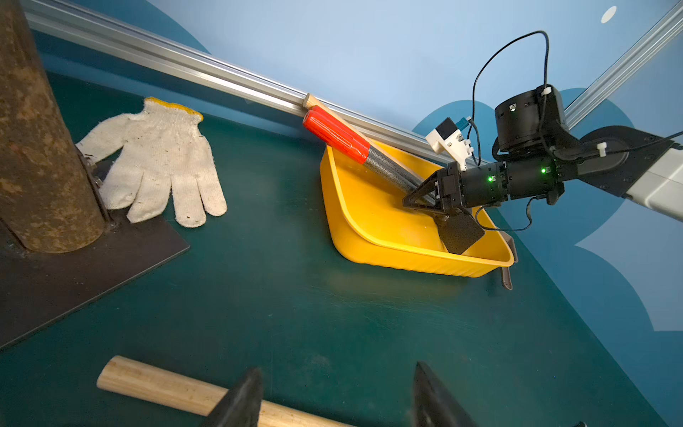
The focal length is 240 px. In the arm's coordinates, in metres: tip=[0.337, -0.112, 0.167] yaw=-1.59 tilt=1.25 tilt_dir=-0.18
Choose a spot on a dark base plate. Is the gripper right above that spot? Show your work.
Dark base plate: at (73, 274)
Where the gripper would land: (259, 418)
Error right in the picture ≈ -0.173 m
Error up in the picture ≈ 0.084 m
Picture right, in the arm's axes = (cos(yaw), sin(yaw)) = (cos(-1.59), sin(-1.59)) = (-0.019, -1.000)
Picture up, in the arm's axes = (-sin(yaw), cos(yaw)) = (1.000, -0.019)
Move = error right * picture right + error up * picture up = -0.173 * (-0.019, -1.000) + 0.084 * (1.000, -0.019) = (0.087, 0.171) m
Goal = tip + move = (0.337, -0.112) + (0.087, 0.171) = (0.424, 0.059) m
Distance to move = sqrt(0.087^2 + 0.171^2) = 0.192 m
Lined up (within 0.02 m)? 0.192 >= 0.02, so no
